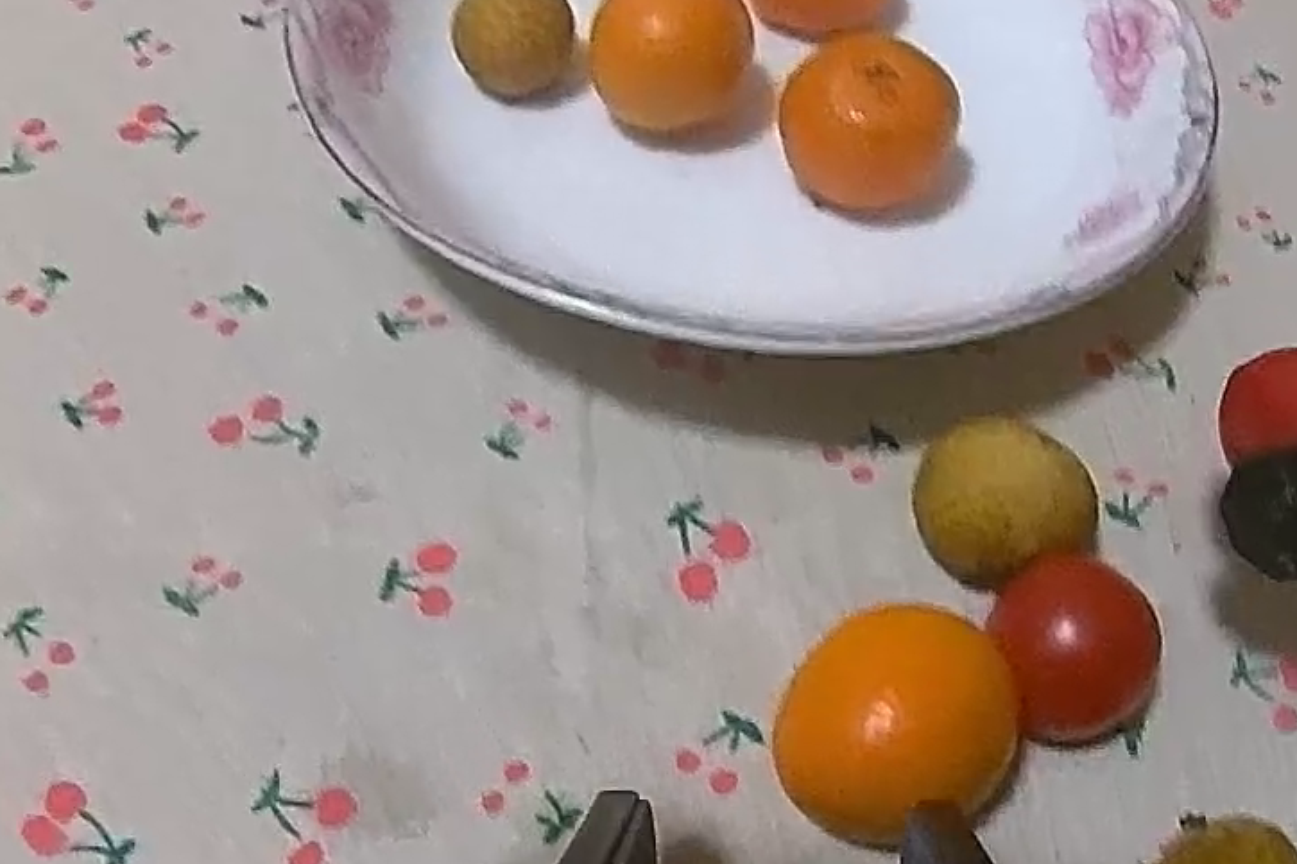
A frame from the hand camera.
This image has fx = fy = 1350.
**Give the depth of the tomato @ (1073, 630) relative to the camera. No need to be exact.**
It's roughly 200mm from the lens.

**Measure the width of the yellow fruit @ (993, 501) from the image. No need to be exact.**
Around 29mm, I'd say.

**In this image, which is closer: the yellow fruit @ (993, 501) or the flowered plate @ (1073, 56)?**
The yellow fruit is closer to the camera.

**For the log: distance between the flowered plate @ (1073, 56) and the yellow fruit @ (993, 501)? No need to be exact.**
About 131mm, straight-line.

